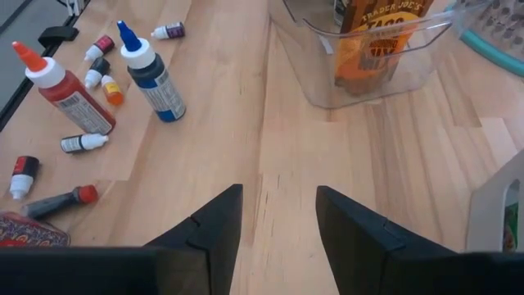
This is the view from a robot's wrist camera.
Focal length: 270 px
Gripper-to-blue-capped bottle alignment offset, please.
Centering the claw on the blue-capped bottle means moving it 11.9 cm left and 3.9 cm up.
What up/down adjustment of the end effector, in its own frame, centers it on the white lid at pixel (46, 78)?
Measured in the wrist cam image, the white lid at pixel (46, 78)'s vertical distance from the end effector's aim line is 3.2 cm up.
I need the approach-axis distance from the fingertips to the white lid at pixel (46, 78).
For the fingertips to be even with the white lid at pixel (46, 78), the arm must advance 15.3 cm.
how far ahead of the gripper tips is the blue-capped bottle along its axis
In the pointing direction, the distance still to close between the jaws and the blue-capped bottle is 16.6 cm.
is the white lid at pixel (46, 78) left of the jaws
yes
